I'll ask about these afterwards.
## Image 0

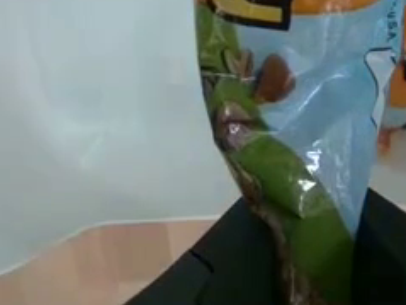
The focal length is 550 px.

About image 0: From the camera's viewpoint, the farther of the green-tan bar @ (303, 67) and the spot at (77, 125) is the spot at (77, 125).
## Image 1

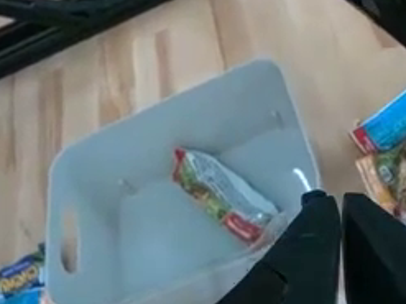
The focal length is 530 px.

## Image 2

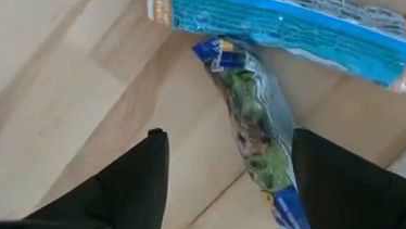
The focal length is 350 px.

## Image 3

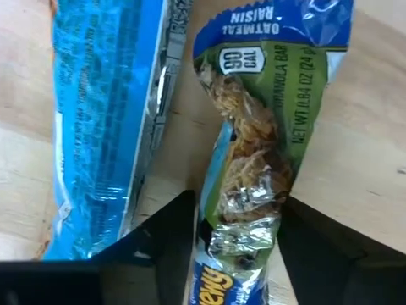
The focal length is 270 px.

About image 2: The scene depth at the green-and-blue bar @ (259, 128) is 0.172 metres.
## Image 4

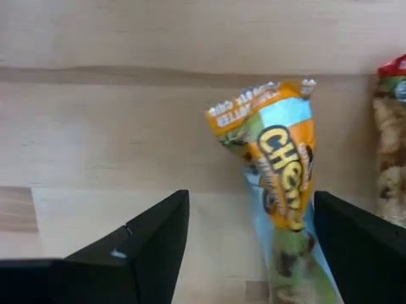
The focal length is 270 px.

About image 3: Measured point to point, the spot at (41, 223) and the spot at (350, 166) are 0.124 metres apart.
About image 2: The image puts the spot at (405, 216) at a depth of 0.062 metres.
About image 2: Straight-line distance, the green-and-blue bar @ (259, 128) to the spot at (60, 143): 0.118 metres.
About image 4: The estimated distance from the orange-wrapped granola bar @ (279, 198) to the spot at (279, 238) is 0.016 metres.
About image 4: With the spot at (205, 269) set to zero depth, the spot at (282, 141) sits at -0.044 metres.
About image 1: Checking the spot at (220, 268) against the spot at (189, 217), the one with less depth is the spot at (220, 268).
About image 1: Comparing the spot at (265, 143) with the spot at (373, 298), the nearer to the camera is the spot at (373, 298).
